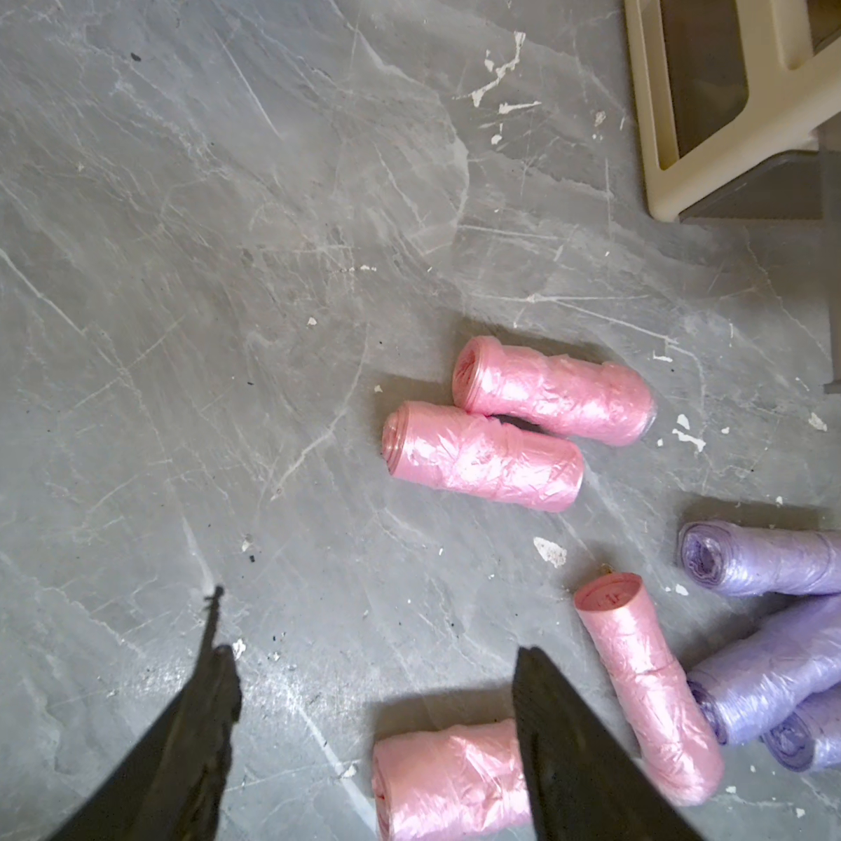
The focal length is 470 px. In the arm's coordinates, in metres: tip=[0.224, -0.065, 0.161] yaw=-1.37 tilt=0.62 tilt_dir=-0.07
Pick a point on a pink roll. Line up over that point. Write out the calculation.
Pink roll: at (443, 448)
Where the gripper would land: (315, 550)
Gap right in the picture ~ 0.060 m
Gap up in the picture ~ 0.048 m
Picture right, in the arm's axes = (cos(yaw), sin(yaw)) = (cos(-1.37), sin(-1.37)) = (0.199, -0.980)
Picture up, in the arm's axes = (-sin(yaw), cos(yaw)) = (0.980, 0.199)
Move = gap right * picture right + gap up * picture up = 0.060 * (0.199, -0.980) + 0.048 * (0.980, 0.199) = (0.059, -0.049) m
Goal = tip + move = (0.224, -0.065) + (0.059, -0.049) = (0.283, -0.114) m
Length of the move = sqrt(0.059**2 + (-0.049)**2) = 0.077 m
Already lined up (within 0.02 m)? 0.077 >= 0.02, so no
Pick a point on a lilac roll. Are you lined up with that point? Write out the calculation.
Lilac roll: at (822, 640)
Where the gripper would land: (315, 550)
Gap right in the picture ~ 0.274 m
Gap up in the picture ~ -0.051 m
Picture right, in the arm's axes = (cos(yaw), sin(yaw)) = (cos(-1.37), sin(-1.37)) = (0.199, -0.980)
Picture up, in the arm's axes = (-sin(yaw), cos(yaw)) = (0.980, 0.199)
Move = gap right * picture right + gap up * picture up = 0.274 * (0.199, -0.980) + (-0.051) * (0.980, 0.199) = (0.005, -0.279) m
Goal = tip + move = (0.224, -0.065) + (0.005, -0.279) = (0.229, -0.344) m
Length of the move = sqrt(0.005**2 + (-0.279)**2) = 0.279 m
Lined up (within 0.02 m)? 0.279 >= 0.02, so no
